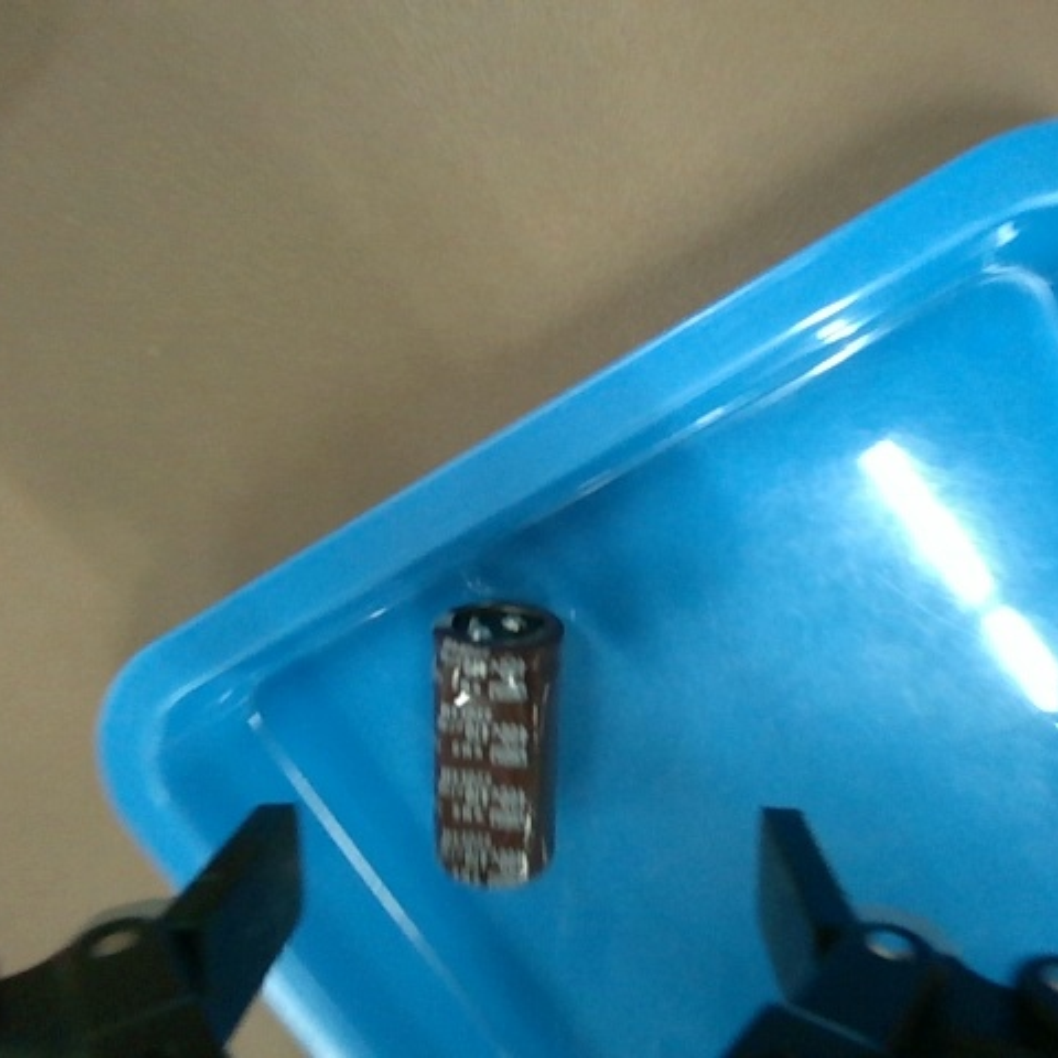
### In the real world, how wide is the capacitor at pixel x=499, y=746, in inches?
1.0in

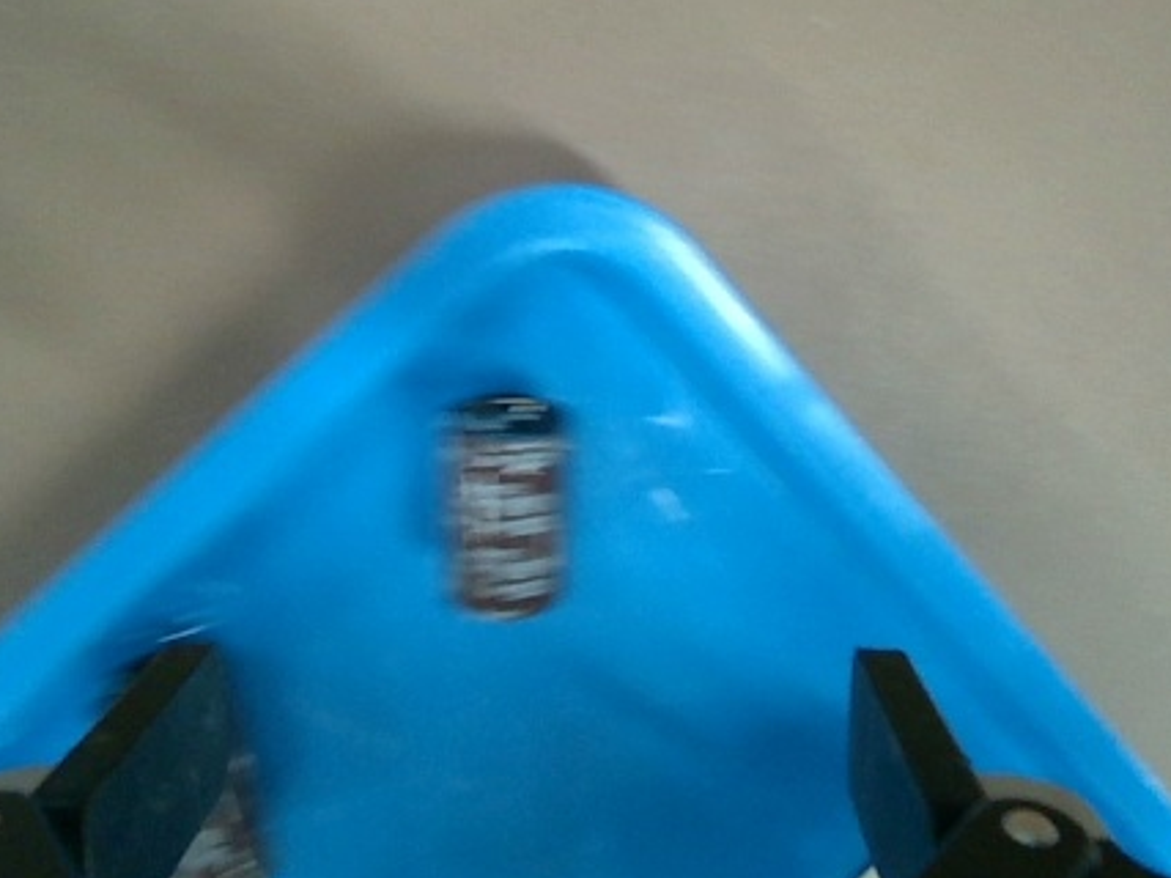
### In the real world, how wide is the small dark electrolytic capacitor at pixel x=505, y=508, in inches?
1.1in

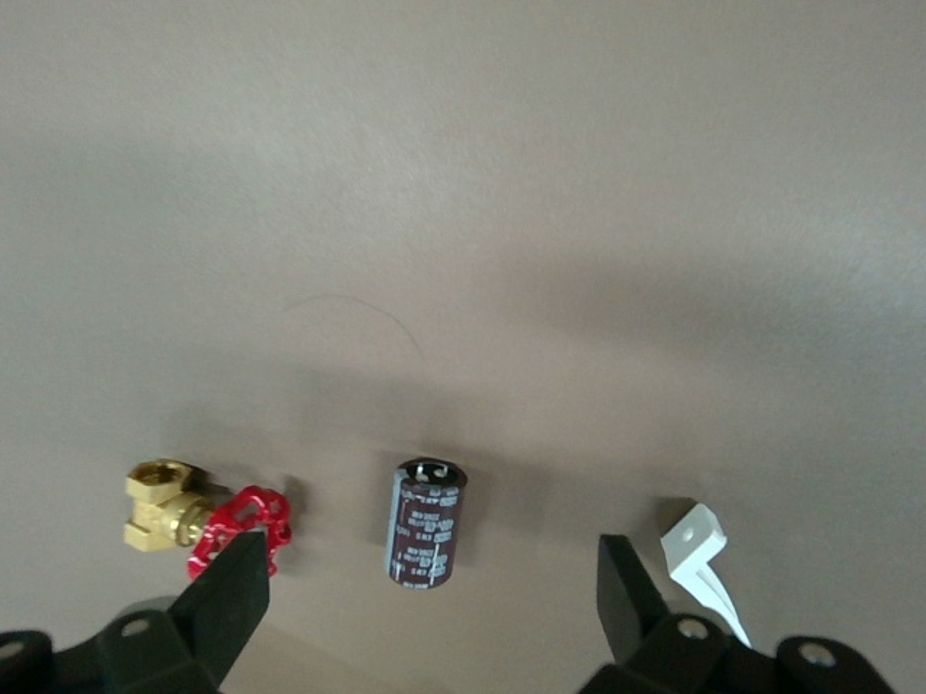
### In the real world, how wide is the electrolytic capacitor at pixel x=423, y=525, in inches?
1.1in

